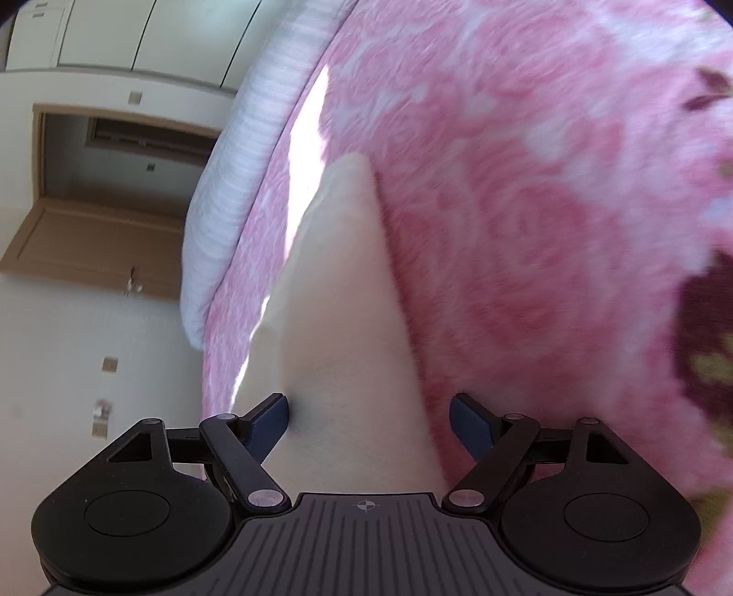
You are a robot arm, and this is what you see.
spatial distance the wooden door at x=92, y=239 to the surface at x=619, y=311 = 92 inches
camera depth of the wooden door at x=92, y=239 = 63 inches
the surface at x=423, y=200 camera range = 7 inches
